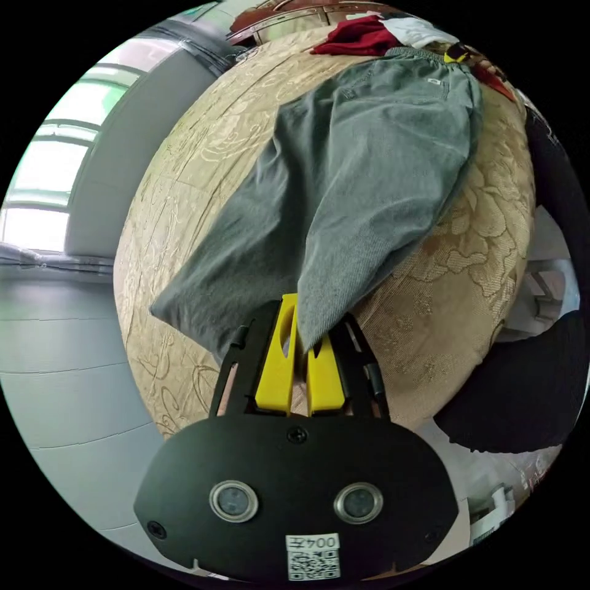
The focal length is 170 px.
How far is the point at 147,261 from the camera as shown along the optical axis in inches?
18.87

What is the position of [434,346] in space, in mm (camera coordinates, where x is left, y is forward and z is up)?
(-151, 149, -52)

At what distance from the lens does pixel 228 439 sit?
4.3cm

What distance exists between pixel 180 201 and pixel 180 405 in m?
0.600

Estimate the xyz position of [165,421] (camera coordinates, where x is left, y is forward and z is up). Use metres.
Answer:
(0.472, 0.421, -0.440)

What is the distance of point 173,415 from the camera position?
409mm

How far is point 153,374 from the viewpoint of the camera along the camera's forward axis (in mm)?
462

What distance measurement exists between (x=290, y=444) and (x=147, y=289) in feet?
2.205

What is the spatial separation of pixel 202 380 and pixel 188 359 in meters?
0.064

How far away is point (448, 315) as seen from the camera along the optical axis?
0.144m

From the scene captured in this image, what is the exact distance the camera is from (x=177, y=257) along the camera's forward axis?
1.218 ft

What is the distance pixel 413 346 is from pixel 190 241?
461 millimetres

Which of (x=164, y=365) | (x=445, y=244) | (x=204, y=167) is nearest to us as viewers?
(x=445, y=244)

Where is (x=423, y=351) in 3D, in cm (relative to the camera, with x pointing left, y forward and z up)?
(-13.9, 15.4, -5.6)

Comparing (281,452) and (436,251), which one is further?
(436,251)

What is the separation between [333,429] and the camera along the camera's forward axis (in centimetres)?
4.7

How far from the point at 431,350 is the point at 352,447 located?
169 millimetres

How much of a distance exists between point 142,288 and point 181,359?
0.367m

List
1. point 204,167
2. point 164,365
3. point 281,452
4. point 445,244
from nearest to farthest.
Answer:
1. point 281,452
2. point 445,244
3. point 204,167
4. point 164,365

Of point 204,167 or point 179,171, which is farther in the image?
point 179,171

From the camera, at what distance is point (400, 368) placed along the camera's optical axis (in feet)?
0.538

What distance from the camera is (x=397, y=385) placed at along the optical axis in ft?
0.538

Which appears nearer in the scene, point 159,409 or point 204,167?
point 204,167
